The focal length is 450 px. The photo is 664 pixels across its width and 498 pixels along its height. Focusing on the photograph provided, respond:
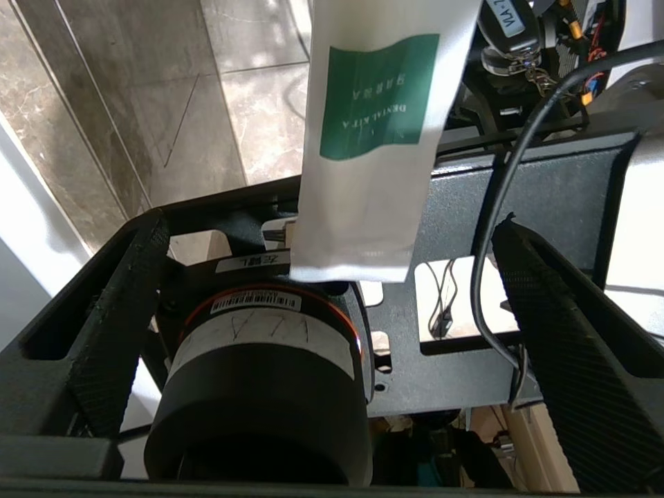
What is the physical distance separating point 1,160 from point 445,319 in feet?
1.36

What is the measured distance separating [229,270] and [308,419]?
3.09 inches

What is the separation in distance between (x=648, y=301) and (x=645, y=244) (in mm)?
32

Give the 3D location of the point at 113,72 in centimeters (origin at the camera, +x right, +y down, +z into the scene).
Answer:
(-23.9, -19.4, 47.5)

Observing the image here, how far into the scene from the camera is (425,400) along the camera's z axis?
25.6cm

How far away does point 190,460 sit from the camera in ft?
0.48

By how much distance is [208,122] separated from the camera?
87.8cm

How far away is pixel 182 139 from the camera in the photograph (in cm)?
71.3

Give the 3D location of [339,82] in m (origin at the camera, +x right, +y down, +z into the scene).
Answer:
(0.002, -0.038, 0.104)

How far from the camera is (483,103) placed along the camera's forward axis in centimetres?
77.3

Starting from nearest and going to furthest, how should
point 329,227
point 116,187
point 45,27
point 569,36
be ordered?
point 329,227 → point 45,27 → point 116,187 → point 569,36

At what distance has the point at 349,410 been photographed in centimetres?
16.3

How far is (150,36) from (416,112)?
0.62 m

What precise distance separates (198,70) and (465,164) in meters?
0.79

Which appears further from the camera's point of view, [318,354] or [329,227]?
[318,354]

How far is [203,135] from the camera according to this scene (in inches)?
33.01

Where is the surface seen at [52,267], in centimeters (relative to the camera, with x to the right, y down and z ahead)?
(-31.4, 2.1, 48.1)

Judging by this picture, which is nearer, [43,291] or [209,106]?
[43,291]

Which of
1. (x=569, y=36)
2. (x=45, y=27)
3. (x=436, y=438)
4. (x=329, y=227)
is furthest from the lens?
(x=436, y=438)

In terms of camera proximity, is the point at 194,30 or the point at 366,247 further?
the point at 194,30

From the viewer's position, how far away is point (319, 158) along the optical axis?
0.378 ft

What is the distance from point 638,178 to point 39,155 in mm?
457

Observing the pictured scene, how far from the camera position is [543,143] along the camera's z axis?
7.40 inches
